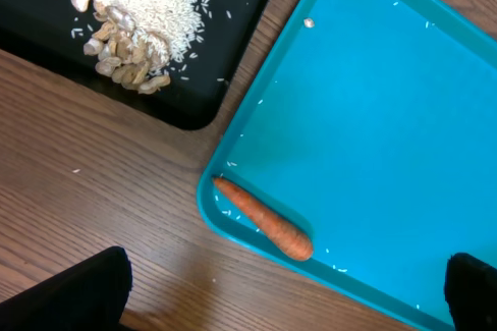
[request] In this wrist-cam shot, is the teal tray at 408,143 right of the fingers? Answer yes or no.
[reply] yes
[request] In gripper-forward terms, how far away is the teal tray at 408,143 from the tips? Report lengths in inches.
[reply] Approximately 9.6 in.
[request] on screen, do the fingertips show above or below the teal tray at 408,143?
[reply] In the frame, the fingertips are below the teal tray at 408,143.
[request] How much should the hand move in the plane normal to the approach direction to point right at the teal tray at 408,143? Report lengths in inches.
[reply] You'd move 4.9 in to the right and 3.0 in down.
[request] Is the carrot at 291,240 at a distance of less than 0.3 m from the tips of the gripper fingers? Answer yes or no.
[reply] yes
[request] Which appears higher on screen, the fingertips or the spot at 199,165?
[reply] In the frame, the spot at 199,165 appears higher than the fingertips.
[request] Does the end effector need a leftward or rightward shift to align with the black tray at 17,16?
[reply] Should be left.
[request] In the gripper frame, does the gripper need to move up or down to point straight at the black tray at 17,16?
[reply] Move up.
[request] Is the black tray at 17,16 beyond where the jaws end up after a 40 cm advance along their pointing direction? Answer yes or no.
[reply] no
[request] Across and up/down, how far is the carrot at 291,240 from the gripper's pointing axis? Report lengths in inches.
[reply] To center the carrot at 291,240 on the tool axis, the gripper moves 0.1 in to the right and 6.1 in down.
